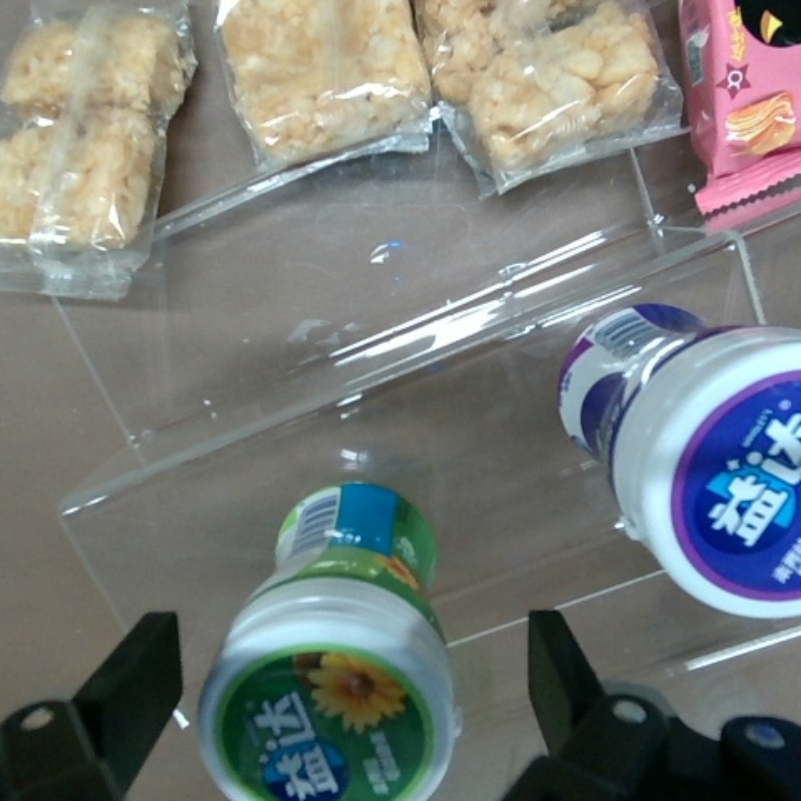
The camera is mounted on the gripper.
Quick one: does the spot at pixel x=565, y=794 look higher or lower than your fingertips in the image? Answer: lower
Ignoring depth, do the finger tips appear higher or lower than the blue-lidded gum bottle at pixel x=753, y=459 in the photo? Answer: lower
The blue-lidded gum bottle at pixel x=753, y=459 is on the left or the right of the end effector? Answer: right
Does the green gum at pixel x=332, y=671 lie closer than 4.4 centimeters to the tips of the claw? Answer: yes
